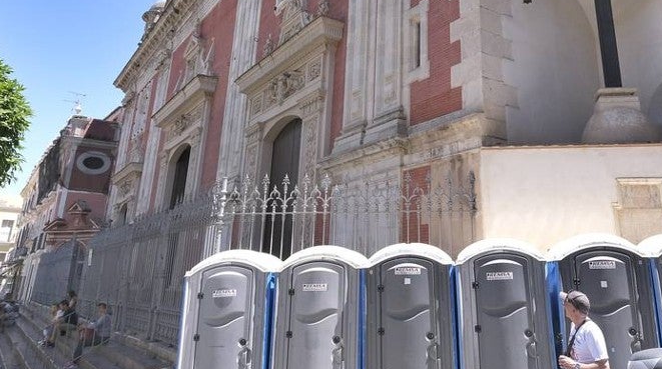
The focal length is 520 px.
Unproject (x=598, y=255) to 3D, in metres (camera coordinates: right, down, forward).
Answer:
(2.66, 0.72, 4.81)

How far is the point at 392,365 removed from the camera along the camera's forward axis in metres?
5.09

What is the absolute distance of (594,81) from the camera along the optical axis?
8.37m

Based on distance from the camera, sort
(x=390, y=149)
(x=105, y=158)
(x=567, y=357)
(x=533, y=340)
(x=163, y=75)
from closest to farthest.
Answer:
1. (x=567, y=357)
2. (x=533, y=340)
3. (x=390, y=149)
4. (x=163, y=75)
5. (x=105, y=158)

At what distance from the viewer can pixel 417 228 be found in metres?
7.93

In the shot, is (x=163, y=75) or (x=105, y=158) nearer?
(x=163, y=75)

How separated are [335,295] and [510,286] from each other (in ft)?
5.75

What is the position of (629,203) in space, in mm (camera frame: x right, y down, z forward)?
(3874, 260, 6194)

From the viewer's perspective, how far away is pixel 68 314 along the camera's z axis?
47.4 feet

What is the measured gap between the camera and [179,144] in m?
19.6

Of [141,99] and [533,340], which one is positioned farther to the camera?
[141,99]

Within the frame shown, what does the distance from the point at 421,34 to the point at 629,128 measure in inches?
154

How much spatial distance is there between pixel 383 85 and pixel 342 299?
17.2 feet

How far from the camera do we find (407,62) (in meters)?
9.17

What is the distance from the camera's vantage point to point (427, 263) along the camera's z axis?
526 centimetres

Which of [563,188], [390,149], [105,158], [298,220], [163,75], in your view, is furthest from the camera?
[105,158]

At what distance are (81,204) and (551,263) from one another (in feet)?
106

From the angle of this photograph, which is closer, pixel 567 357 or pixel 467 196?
pixel 567 357

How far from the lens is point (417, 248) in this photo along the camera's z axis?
210 inches

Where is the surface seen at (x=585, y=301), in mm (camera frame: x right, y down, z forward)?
(2024, 939, 3888)

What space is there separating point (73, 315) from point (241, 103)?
21.7 ft

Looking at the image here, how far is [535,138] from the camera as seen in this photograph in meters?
7.52

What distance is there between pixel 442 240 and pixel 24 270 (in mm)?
38046
